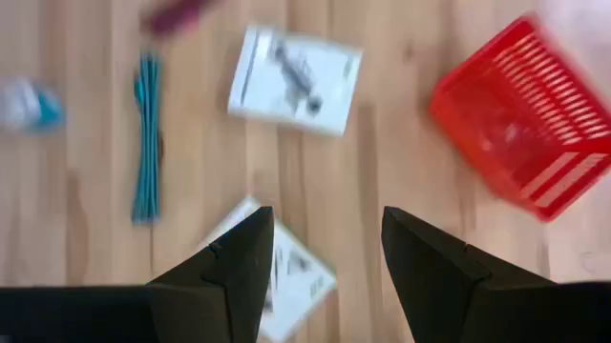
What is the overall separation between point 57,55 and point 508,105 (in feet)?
1.476

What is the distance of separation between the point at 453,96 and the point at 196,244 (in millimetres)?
294

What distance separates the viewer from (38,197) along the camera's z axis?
0.975 ft

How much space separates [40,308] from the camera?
3.3cm

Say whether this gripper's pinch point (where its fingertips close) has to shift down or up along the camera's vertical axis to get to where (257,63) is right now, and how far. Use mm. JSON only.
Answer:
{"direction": "up", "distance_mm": 122}

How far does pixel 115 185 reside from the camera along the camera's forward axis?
11.83 inches

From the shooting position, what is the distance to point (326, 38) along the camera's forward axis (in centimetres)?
31.0

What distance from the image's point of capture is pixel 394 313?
0.307 metres

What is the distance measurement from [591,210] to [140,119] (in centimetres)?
46.7

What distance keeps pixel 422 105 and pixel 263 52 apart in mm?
167

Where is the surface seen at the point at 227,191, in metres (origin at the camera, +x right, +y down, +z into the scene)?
(-0.074, 0.020, 0.303)

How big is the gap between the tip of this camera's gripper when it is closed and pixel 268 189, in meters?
0.200

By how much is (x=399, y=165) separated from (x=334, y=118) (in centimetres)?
8.0

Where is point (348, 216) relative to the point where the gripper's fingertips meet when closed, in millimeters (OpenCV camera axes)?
(34, 27, 197)

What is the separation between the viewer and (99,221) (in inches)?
11.79

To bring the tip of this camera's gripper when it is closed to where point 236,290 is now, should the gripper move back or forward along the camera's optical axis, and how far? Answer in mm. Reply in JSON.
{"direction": "back", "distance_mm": 46}

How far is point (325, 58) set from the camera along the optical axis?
30.4 centimetres

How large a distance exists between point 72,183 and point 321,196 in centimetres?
24.2

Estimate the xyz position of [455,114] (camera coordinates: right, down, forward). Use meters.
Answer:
(0.138, -0.050, 0.280)

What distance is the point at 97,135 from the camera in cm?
30.1

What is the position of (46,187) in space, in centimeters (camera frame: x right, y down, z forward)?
(-24.9, 1.6, 29.8)

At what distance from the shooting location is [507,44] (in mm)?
282
